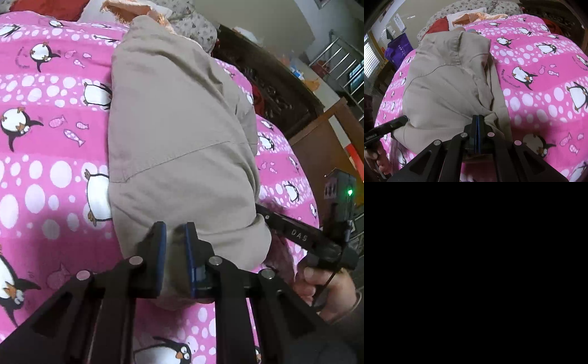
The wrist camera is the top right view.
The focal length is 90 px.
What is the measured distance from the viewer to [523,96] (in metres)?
0.120

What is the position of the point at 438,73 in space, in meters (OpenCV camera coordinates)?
(-0.064, -0.036, 0.127)

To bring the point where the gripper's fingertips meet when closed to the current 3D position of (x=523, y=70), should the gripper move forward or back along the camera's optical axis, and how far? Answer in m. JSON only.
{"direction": "forward", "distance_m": 0.022}

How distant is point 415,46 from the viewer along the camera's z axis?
0.878 m

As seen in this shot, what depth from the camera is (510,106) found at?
119 mm

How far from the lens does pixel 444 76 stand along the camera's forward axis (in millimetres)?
125

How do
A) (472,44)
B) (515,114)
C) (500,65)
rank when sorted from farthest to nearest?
1. (500,65)
2. (472,44)
3. (515,114)

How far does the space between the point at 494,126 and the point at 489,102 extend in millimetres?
38

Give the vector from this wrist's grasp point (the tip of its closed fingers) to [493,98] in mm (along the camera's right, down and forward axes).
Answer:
(23, -32, 3)

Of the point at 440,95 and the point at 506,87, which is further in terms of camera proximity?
the point at 506,87

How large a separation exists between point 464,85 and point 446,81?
2.9cm

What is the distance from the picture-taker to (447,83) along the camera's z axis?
122mm

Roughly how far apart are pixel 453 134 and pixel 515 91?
114mm

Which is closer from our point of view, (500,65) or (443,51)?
(443,51)

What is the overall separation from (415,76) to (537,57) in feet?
0.843

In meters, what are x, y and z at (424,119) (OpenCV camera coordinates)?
(-0.080, 0.035, 0.110)

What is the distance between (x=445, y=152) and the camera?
0.062 m

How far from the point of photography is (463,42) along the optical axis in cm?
13.2

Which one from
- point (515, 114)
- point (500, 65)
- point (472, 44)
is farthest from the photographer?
point (500, 65)

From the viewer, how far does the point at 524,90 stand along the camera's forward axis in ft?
0.423

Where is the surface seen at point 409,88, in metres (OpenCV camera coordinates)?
(-0.133, -0.015, 0.128)

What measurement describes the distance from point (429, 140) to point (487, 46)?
0.185 meters

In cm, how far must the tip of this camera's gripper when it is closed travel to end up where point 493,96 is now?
4.3

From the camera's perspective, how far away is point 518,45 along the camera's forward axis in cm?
18.0

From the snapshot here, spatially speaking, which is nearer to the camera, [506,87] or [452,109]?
[452,109]

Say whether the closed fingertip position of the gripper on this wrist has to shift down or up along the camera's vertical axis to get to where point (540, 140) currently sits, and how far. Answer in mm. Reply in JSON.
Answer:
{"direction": "down", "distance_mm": 24}

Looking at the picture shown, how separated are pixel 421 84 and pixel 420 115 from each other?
0.052 metres
